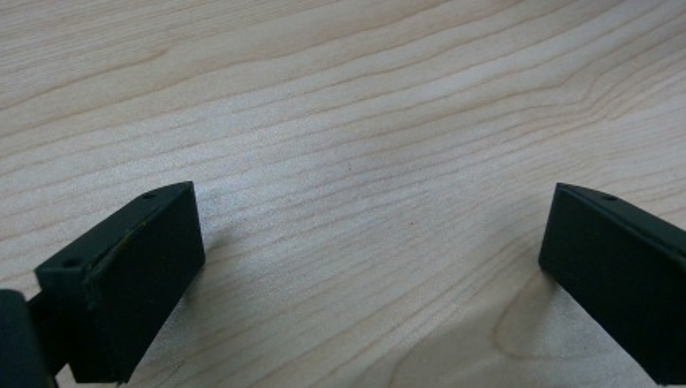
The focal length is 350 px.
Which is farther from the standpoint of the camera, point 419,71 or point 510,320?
point 419,71

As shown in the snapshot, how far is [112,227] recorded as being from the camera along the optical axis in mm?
70

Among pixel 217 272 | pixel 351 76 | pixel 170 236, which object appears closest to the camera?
pixel 170 236

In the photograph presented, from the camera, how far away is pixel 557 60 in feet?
0.533

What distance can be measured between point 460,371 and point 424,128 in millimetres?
90

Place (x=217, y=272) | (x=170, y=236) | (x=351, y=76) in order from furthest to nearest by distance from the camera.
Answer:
(x=351, y=76) → (x=217, y=272) → (x=170, y=236)

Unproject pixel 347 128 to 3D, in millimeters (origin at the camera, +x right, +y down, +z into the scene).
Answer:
(2, -27, 144)

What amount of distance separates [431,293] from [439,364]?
0.022m

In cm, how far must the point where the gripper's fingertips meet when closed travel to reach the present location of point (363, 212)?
1.8

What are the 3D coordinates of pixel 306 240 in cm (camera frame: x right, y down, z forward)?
(-1.3, 1.6, 12.5)

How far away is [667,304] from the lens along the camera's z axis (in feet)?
0.207

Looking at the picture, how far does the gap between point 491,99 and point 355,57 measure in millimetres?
63

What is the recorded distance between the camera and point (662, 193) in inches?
5.24

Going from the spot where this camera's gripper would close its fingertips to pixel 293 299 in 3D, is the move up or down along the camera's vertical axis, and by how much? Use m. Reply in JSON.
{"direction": "down", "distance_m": 0.033}

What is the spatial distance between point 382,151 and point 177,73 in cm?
9.8

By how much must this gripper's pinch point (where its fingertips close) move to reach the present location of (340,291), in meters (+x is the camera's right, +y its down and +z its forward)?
(-0.011, 0.030, 0.006)

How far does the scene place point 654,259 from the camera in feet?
0.211

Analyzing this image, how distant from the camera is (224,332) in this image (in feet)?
0.366

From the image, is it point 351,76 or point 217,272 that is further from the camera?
point 351,76

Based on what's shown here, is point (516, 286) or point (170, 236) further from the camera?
point (516, 286)

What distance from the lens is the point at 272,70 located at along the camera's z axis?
0.517 ft

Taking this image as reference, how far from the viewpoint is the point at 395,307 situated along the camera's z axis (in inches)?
4.49

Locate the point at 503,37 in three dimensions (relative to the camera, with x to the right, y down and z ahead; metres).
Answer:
(0.077, -0.076, 0.168)

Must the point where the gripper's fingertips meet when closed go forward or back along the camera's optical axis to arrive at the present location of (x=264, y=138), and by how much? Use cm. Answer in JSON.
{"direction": "forward", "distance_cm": 3.1}

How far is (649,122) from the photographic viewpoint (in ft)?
0.486

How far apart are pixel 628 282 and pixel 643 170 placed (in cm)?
9.5

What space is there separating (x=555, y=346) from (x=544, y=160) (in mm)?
69
